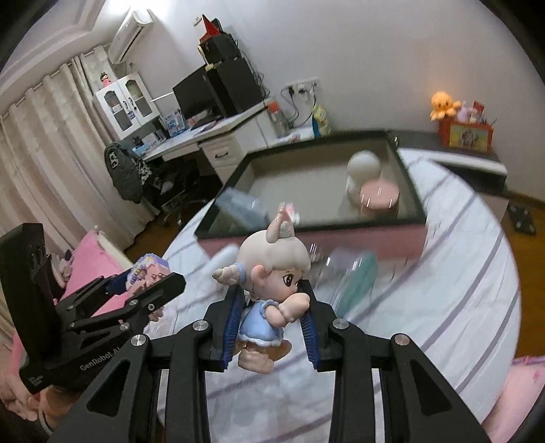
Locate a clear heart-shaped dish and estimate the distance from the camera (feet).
This photo doesn't show any clear heart-shaped dish.
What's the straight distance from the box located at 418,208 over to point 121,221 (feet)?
About 8.9 feet
